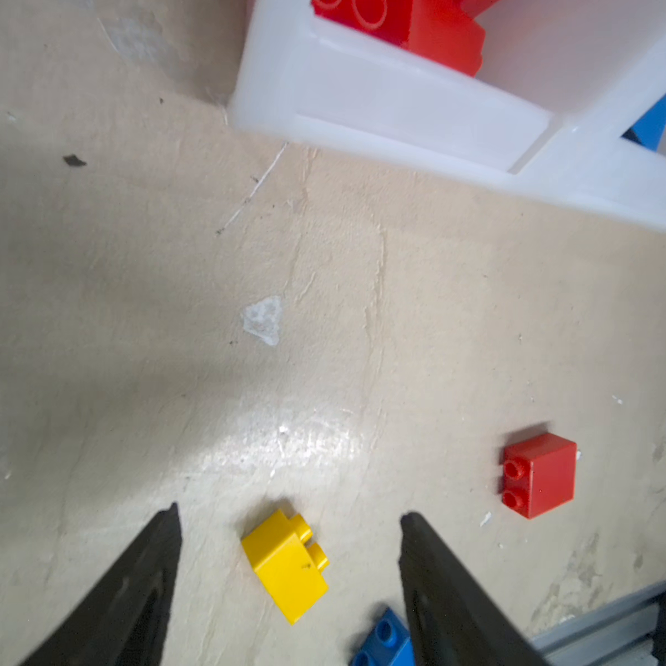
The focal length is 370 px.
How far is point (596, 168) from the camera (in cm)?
14.5
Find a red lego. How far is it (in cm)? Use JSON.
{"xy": [537, 461], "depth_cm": 19.2}
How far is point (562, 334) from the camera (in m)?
0.215
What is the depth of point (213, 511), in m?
0.139
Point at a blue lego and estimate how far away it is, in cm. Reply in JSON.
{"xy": [396, 644], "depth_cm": 16.7}
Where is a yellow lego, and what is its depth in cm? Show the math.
Position in the image: (289, 565)
Edges: (263, 522), (316, 600)
Size in the image = sqrt((316 - 263)**2 + (600 - 522)**2) = 94 px
True size ~ 3.5 cm
Distance from the camera = focal length * true size / size in the image = 370 * 3.5 / 94 = 13.8 cm
